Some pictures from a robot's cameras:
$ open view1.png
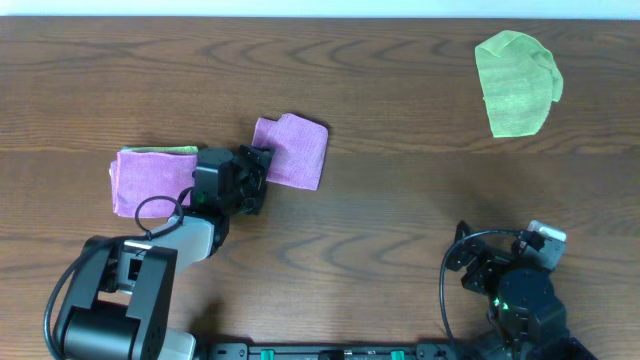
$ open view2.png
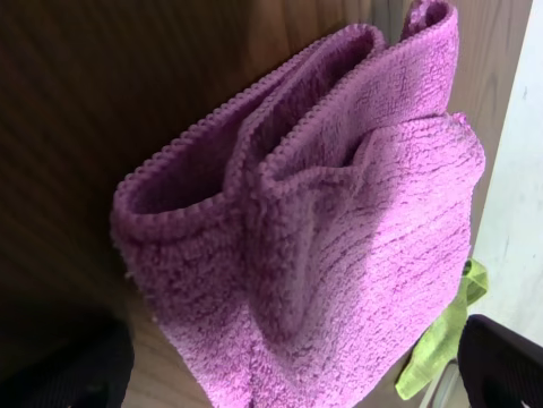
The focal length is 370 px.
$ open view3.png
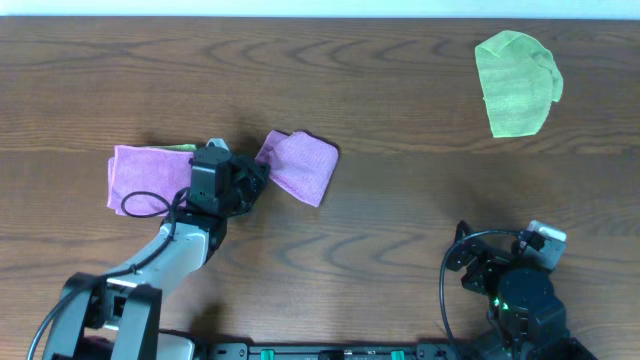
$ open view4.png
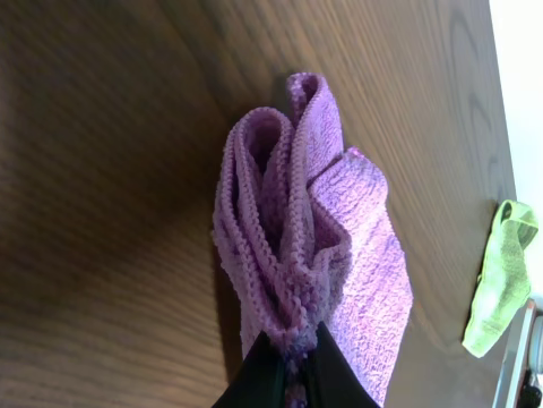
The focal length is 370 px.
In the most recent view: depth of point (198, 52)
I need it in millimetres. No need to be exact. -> 138 mm
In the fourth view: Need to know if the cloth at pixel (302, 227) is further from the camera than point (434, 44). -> no
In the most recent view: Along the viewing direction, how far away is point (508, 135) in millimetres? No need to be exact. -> 564 mm
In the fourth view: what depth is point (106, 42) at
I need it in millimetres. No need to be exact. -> 114 mm
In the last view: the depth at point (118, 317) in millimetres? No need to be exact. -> 129 mm
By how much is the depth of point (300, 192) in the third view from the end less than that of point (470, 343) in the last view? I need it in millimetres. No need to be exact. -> 424 mm
